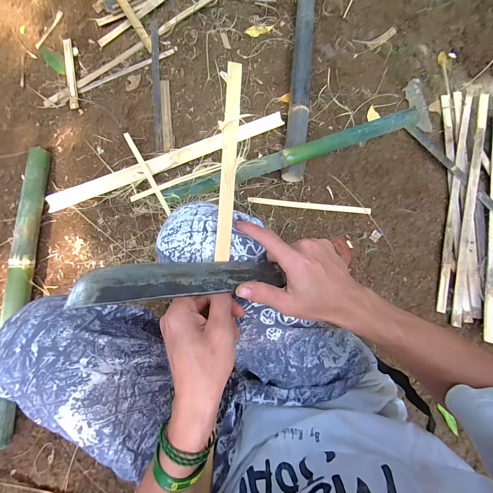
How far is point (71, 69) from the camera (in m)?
0.837
